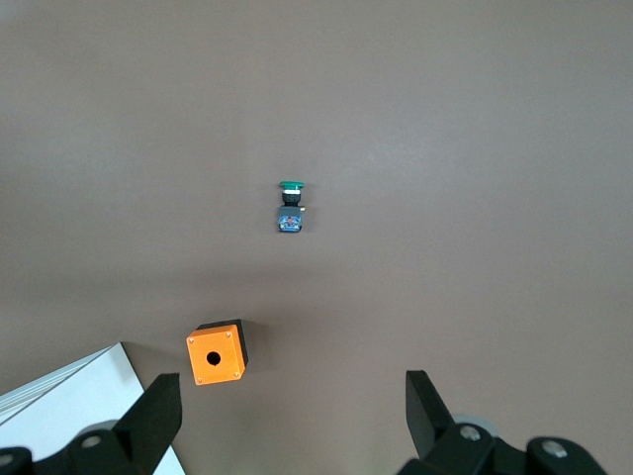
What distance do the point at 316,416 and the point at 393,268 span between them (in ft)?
0.952

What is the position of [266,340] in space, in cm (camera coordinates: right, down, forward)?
(-8.9, 17.3, 65.0)

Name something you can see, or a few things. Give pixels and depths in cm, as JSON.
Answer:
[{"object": "orange box", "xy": [217, 353], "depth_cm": 60.5}, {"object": "cabinet", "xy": [69, 395], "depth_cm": 50.7}, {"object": "green-capped button", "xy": [290, 206], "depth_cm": 59.9}]

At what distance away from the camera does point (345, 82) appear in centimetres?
59.8

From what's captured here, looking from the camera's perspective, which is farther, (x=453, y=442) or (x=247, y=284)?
(x=247, y=284)

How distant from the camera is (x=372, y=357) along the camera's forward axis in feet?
2.123

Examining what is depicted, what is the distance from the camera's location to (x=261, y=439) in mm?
670

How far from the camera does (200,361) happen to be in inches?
23.40

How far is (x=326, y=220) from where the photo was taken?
0.623m

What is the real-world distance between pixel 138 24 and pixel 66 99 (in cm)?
16.9

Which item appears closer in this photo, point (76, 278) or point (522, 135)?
point (522, 135)

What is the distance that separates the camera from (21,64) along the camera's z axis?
2.004 ft

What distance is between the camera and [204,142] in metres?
0.615

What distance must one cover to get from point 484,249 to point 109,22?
70.0 centimetres

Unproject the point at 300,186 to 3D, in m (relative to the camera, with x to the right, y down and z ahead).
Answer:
(-0.029, -0.082, 0.598)

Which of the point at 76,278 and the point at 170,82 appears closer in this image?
the point at 170,82

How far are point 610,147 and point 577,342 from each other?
0.320 metres

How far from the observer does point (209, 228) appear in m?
0.631
